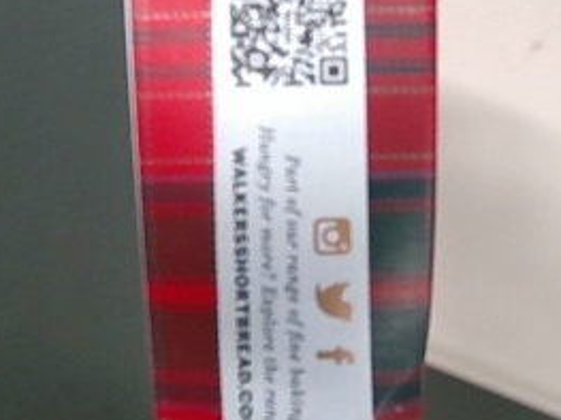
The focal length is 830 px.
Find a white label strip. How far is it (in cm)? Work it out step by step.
Pixel: (286, 252)
Edges: (216, 237), (368, 234)
Size in pixels = sqrt((368 - 216)^2 + (237 - 234)^2) = 152 px
Real size: about 1.7 cm
Depth = focal length * real size / size in pixels = 830 * 1.7 / 152 = 9.3 cm
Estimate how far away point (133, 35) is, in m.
0.09
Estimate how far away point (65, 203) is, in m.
0.34
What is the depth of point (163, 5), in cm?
9.2
